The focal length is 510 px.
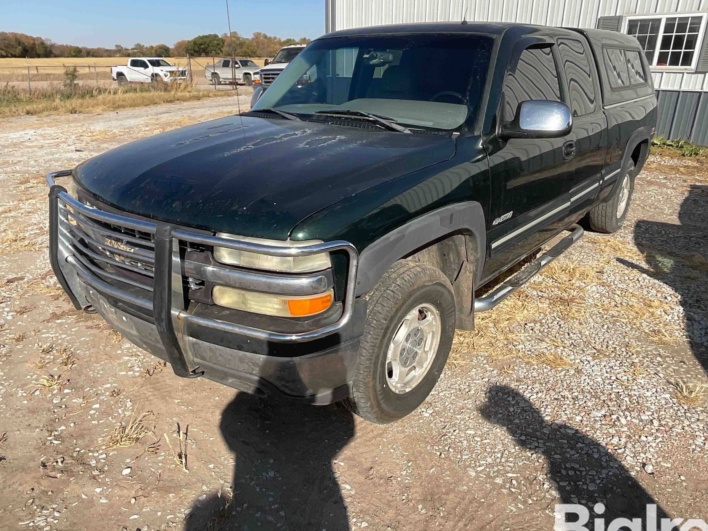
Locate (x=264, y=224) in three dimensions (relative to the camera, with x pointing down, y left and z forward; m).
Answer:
(-0.16, 0.35, 2.04)

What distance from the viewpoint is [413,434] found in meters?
2.73

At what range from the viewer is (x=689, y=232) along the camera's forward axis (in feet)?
18.9

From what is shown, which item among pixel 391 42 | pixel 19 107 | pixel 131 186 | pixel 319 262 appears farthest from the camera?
pixel 19 107

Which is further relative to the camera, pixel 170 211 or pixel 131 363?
pixel 131 363

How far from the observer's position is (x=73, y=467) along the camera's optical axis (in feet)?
8.09

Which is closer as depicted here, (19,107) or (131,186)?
(131,186)

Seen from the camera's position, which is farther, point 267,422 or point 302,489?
point 267,422

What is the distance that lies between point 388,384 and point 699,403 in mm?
1835

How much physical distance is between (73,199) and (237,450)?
61.7 inches

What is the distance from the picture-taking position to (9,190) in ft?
24.4

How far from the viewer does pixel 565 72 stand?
149 inches

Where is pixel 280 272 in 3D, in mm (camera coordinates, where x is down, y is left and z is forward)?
(28, 295, 2056)

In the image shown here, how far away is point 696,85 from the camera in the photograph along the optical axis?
10.3 m

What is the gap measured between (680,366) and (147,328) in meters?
3.18

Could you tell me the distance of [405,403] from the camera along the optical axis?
268 cm

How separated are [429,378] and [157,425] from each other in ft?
4.89

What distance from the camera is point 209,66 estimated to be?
30.5 m

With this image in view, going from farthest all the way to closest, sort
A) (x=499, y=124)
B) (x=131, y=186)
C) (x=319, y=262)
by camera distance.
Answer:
1. (x=499, y=124)
2. (x=131, y=186)
3. (x=319, y=262)

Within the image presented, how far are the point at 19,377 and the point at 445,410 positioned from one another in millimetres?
2591

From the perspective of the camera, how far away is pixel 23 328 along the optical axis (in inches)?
146

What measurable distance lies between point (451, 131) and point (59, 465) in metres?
2.65

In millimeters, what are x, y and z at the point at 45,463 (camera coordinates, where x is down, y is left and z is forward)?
(960, 1492, 2483)
